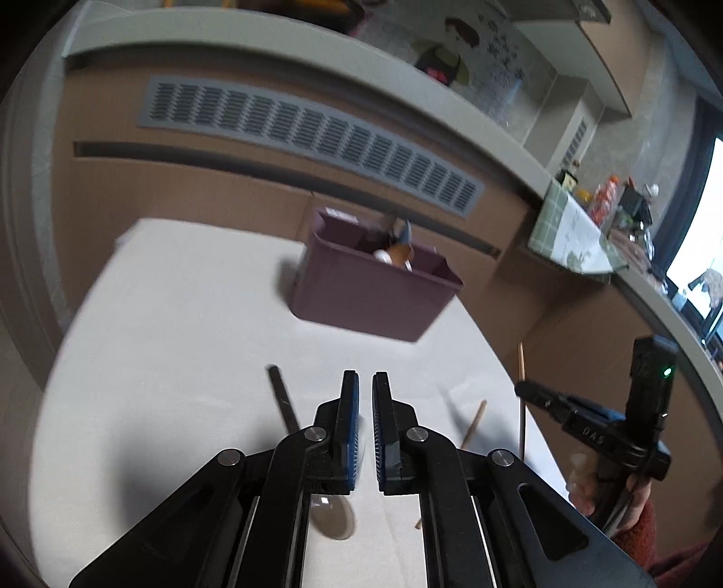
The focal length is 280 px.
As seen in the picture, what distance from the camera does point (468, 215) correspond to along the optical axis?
0.50m

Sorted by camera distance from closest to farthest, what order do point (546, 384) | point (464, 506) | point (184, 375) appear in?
point (464, 506), point (184, 375), point (546, 384)

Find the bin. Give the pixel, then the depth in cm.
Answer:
[375,294], 30.6 cm

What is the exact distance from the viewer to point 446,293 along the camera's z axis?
318 millimetres

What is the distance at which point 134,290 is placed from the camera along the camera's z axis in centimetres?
23.1

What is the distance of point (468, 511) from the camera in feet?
0.16

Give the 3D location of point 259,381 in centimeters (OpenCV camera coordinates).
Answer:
(-9.4, 6.9, 23.4)

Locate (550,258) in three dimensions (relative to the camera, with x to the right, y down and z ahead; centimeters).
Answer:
(44.2, -11.1, 53.9)

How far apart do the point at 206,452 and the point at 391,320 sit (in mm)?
248

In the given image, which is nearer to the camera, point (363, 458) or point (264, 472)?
point (264, 472)

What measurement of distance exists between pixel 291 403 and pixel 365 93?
402mm

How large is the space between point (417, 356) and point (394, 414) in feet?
0.89

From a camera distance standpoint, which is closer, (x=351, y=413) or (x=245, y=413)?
(x=351, y=413)

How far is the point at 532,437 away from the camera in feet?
1.04

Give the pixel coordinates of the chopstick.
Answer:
(522, 407)

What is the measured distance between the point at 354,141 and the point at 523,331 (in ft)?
2.75

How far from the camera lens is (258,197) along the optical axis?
38.1cm

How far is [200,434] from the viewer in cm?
17.1

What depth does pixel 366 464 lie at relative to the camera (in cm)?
21.3

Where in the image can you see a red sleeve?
(641, 533)
